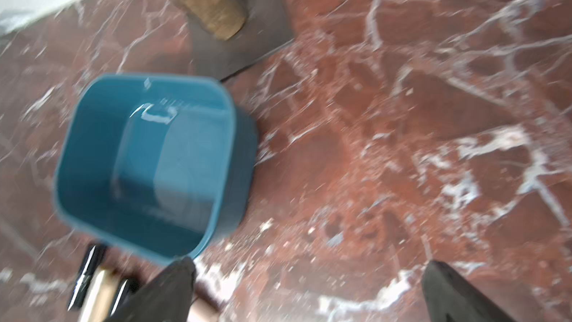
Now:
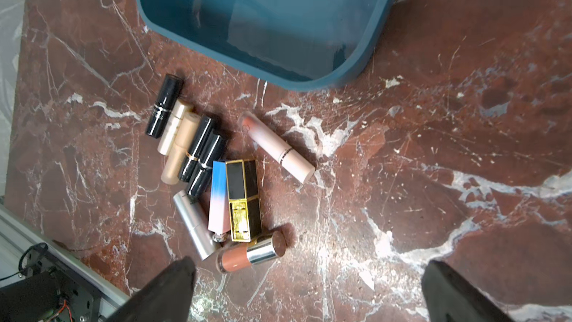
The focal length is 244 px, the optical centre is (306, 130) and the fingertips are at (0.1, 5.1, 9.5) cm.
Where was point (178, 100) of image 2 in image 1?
[99, 265]
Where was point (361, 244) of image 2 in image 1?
out of view
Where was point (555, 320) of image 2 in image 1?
out of view
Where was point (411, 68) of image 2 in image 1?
[276, 212]
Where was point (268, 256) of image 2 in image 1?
out of view
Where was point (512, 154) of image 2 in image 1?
[354, 274]
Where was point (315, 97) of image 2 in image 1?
[213, 245]
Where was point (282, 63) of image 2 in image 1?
[184, 222]
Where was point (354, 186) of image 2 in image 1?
out of view
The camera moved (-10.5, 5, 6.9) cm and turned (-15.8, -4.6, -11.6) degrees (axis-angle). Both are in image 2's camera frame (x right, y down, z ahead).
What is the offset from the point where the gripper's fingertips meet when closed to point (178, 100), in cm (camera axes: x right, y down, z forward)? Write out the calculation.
In image 1: (99, 265)
Lens distortion: small, but non-square pixels can throw off triangulation
Depth ≈ 28.6 cm
Right of the camera ≈ -15.0 cm
Down from the camera ≈ -3.3 cm
From the fingertips = (right, down, depth) - fingertips = (-15.0, -3.3, 28.6) - (0.1, 5.1, 9.5) = (-15.1, -8.4, 19.1) cm
Between the fingers? no
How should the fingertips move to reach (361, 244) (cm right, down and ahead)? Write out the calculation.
In image 1: out of view, so can't triangulate
Depth ≈ 21.7 cm
Right of the camera ≈ 4.9 cm
Down from the camera ≈ 9.4 cm
From the fingertips = (right, down, depth) - fingertips = (4.9, 9.4, 21.7) - (0.1, 5.1, 9.5) = (4.8, 4.3, 12.2) cm
Between the fingers? no
